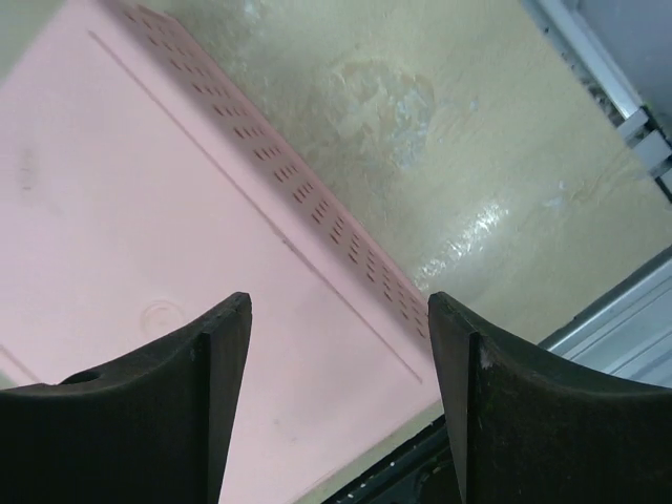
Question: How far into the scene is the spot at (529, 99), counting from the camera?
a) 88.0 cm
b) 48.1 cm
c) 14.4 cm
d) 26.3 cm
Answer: d) 26.3 cm

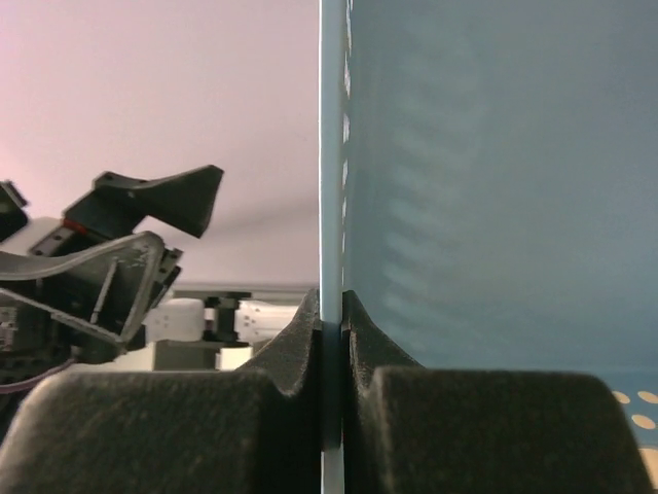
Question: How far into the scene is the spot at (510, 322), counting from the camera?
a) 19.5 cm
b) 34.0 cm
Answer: a) 19.5 cm

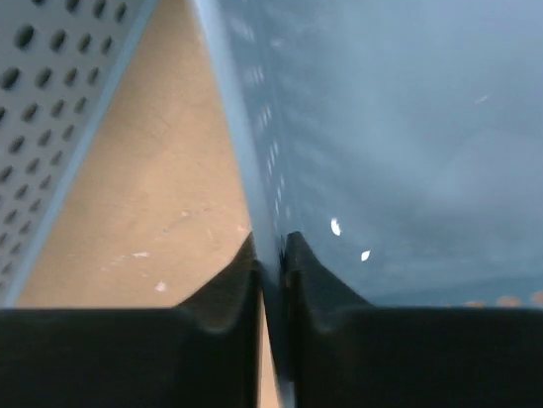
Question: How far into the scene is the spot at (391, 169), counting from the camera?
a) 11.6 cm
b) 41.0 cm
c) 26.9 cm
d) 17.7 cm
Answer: d) 17.7 cm

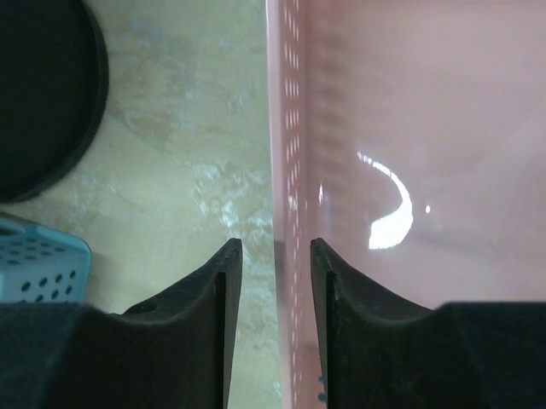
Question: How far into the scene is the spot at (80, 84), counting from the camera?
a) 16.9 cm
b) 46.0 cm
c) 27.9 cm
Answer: c) 27.9 cm

